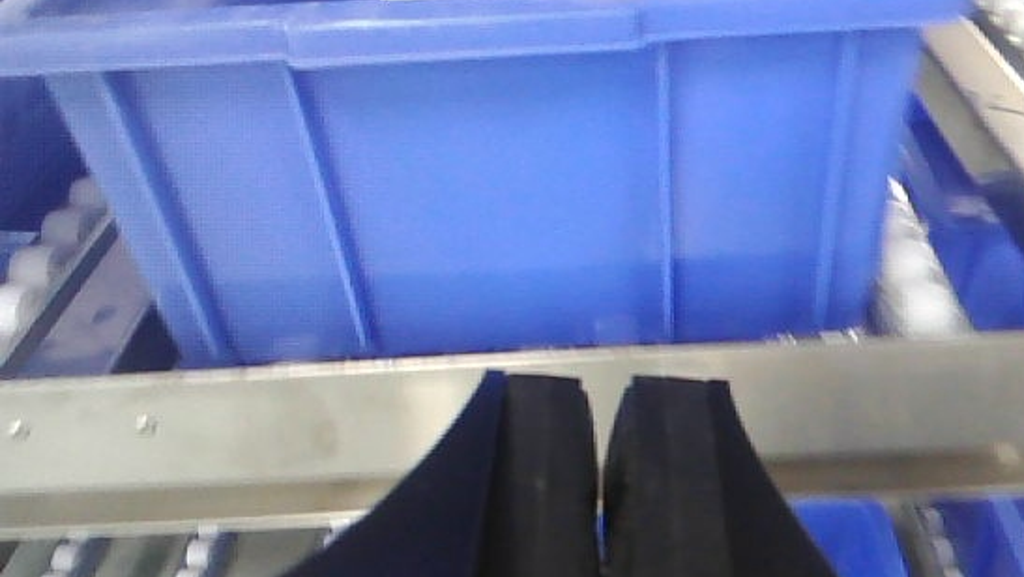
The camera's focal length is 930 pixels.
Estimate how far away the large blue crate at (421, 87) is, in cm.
35.2
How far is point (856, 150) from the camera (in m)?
0.37
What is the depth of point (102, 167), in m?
0.37
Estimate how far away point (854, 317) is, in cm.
41.1
